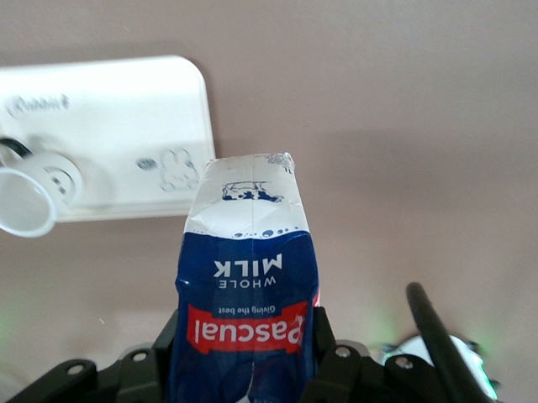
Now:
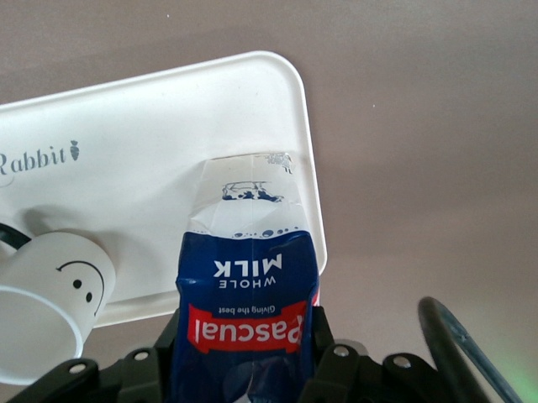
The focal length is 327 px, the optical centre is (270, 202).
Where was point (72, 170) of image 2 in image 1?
[63, 115]
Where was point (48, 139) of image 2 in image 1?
[49, 93]
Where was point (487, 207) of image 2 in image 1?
[330, 177]
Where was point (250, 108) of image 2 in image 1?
[173, 90]
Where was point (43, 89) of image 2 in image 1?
[49, 62]
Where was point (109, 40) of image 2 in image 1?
[91, 38]
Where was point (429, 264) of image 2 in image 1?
hidden
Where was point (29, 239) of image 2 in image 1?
[31, 153]
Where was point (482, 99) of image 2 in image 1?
[322, 104]
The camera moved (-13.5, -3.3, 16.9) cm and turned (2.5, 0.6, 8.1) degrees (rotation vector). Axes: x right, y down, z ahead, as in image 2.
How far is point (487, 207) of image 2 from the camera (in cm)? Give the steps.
Same point in image 1: (330, 177)
Lens distortion: small
Without the rotation = (330, 177) rotated by (-2.5, -0.6, -8.1) degrees = (323, 183)
Disparity in x = 323 - 487 = -164 px
Pixels from centre = 323 - 270 = 53 px
Depth = (focal length * move right - pixels from centre * move ahead) / disparity = (327 * (-13.5) - 53 * 16.9) / (-164) = (-4414.5 - 895.7) / (-164) = -5310.2 / (-164) = 32.4 cm
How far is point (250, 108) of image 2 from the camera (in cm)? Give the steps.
Same point in image 1: (173, 90)
Lens distortion: small
Without the rotation = (173, 90) rotated by (-2.5, -0.6, -8.1) degrees = (157, 120)
Disparity in x = 157 - 250 = -93 px
Pixels from centre = 157 - 270 = -113 px
Depth = (focal length * move right - pixels from centre * move ahead) / disparity = (327 * (-13.5) - (-113) * 16.9) / (-93) = (-4414.5 - (-1909.7)) / (-93) = -2504.8 / (-93) = 26.9 cm
